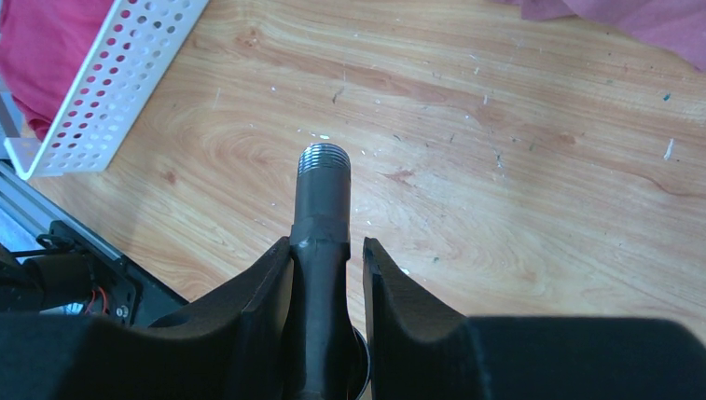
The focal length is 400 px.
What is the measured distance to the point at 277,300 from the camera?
100mm

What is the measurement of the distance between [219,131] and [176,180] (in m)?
0.079

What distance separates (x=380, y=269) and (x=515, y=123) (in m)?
0.192

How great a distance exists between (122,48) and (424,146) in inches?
11.43

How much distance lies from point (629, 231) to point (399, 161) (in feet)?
0.489

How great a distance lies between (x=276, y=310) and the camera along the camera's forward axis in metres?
0.098

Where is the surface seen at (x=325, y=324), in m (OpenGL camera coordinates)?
(-0.007, -0.033, -0.106)

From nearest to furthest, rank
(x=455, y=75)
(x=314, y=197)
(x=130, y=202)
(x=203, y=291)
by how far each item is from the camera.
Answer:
(x=314, y=197)
(x=455, y=75)
(x=203, y=291)
(x=130, y=202)

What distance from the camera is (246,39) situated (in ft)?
1.192

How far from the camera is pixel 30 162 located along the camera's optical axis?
1.368 ft

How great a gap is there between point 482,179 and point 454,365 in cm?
24.8

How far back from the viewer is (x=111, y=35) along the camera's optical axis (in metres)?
0.341

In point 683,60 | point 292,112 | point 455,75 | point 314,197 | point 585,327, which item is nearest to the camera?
point 585,327

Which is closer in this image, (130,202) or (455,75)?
(455,75)

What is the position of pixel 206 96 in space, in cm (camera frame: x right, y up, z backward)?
(-14.5, 10.2, -39.1)

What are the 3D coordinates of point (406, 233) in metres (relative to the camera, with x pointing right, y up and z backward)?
(0.039, -0.025, -0.298)

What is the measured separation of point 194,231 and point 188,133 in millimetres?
100

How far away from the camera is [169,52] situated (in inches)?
15.62

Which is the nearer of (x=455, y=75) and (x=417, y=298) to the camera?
(x=417, y=298)

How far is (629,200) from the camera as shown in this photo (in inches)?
9.15

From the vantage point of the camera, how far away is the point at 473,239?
0.903 ft

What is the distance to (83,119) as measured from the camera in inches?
15.52

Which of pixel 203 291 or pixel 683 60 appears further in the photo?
pixel 203 291
